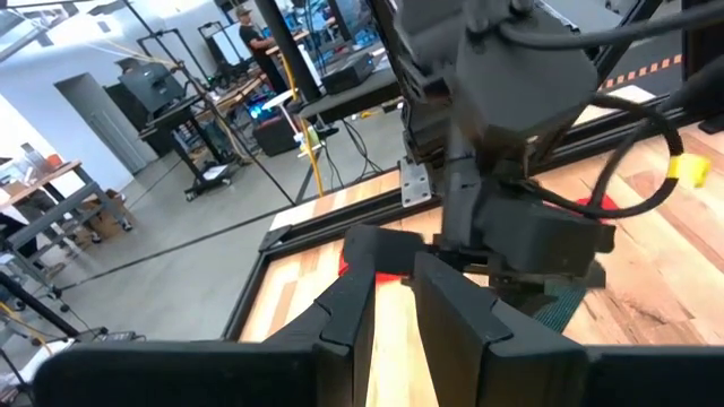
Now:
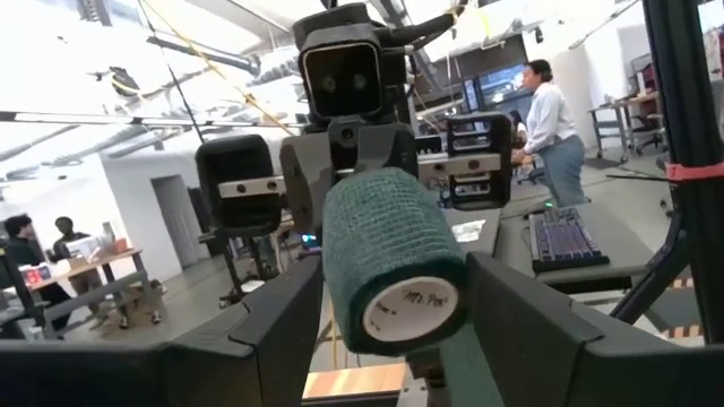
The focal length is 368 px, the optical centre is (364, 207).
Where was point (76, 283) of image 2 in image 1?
[23, 208]
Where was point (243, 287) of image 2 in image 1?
[206, 175]
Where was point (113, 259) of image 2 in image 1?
[53, 177]
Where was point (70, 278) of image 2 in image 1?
[14, 205]
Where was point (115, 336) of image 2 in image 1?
[91, 250]
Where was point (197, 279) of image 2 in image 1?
[154, 181]
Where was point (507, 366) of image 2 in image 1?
on the gripper
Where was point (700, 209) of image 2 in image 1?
out of view
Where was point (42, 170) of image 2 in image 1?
out of view
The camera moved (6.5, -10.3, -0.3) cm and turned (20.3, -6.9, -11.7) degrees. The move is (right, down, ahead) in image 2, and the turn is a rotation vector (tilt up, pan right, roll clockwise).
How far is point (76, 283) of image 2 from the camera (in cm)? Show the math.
Same point in image 1: (23, 208)
Lens distortion: small
Corrected for the turn = (23, 208) rotated by (-20.3, 6.9, 11.7) degrees = (82, 274)
Parallax in y = 274 - 283 = -9 px, too small to triangulate
Depth ≈ 383.8 cm
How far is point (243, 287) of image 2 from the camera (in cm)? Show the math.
Same point in image 1: (206, 175)
Lens distortion: small
Corrected for the turn = (206, 175) rotated by (-20.3, 6.9, 11.7) degrees = (250, 279)
Parallax in y = 279 - 287 = -8 px, too small to triangulate
Depth ≈ 460.8 cm
